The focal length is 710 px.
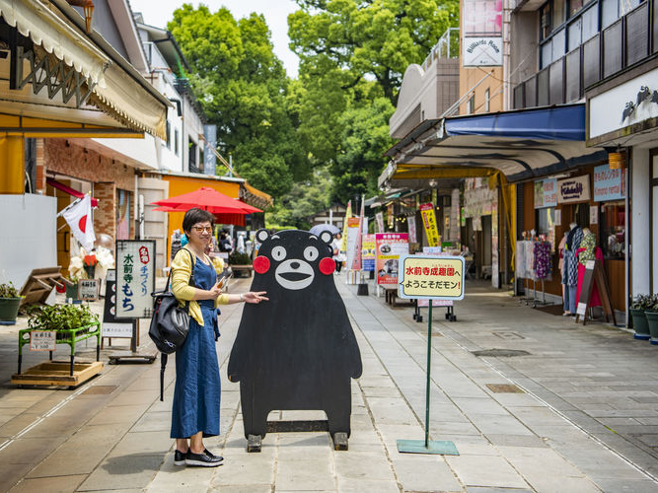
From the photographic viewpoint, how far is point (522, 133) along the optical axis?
12.4 m

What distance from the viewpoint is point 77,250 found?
61.3 ft

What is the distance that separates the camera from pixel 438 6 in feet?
130

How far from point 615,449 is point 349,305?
457 inches

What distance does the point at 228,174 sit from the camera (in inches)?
1754

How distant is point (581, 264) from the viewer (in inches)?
527

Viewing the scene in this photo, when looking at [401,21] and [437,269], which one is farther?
[401,21]

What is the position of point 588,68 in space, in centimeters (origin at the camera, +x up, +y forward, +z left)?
(337, 1346, -491)

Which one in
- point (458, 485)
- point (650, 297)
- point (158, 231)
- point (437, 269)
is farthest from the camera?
point (158, 231)

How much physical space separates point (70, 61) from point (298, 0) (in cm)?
4128

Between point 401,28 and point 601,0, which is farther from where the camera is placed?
point 401,28

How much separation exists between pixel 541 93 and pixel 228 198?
305 inches

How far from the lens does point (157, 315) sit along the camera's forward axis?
4816mm

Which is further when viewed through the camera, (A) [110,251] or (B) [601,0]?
(A) [110,251]

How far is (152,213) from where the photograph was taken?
2527 cm

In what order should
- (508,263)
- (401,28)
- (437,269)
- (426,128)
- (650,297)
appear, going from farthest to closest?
(401,28)
(508,263)
(426,128)
(650,297)
(437,269)

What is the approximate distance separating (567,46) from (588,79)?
6.40 feet

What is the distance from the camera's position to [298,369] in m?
5.42

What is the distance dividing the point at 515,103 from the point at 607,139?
6990 millimetres

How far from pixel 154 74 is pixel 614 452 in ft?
72.3

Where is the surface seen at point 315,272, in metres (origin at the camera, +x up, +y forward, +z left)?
(-0.20, 5.41, 0.11)

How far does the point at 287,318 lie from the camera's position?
5.41 m

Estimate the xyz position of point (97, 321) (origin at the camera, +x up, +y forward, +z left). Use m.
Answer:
(-0.93, 8.67, 2.86)
